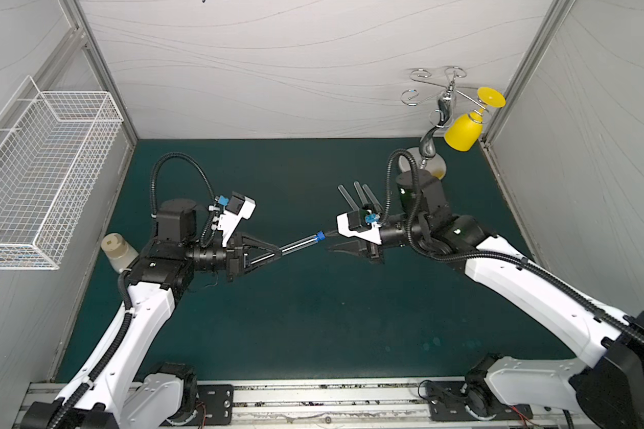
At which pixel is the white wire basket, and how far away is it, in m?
(6, 203), 0.677 m
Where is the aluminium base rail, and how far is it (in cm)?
(262, 408), 75.9 cm
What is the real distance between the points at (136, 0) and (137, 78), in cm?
22.9
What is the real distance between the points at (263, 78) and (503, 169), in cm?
82.7
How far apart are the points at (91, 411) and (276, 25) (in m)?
0.854
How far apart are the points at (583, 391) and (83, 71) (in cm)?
118.8
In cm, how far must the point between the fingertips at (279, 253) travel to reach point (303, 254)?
4.6
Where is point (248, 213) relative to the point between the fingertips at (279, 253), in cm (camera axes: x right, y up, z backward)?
-5.2, 7.7, 3.6
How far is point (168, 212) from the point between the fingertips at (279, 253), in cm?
21.3
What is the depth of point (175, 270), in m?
0.572
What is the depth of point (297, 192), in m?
1.088
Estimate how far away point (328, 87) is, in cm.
112.0
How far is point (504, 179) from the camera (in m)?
1.198
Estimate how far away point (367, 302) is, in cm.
89.7
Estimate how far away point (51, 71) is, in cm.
81.2
